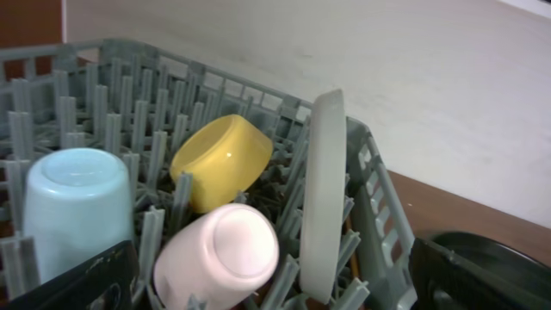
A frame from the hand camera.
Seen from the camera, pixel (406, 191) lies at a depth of 566 mm.
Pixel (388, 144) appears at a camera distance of 614 mm.
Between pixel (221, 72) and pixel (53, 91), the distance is 252 mm.
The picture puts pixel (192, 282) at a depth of 172 mm.
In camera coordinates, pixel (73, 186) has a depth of 174 mm.
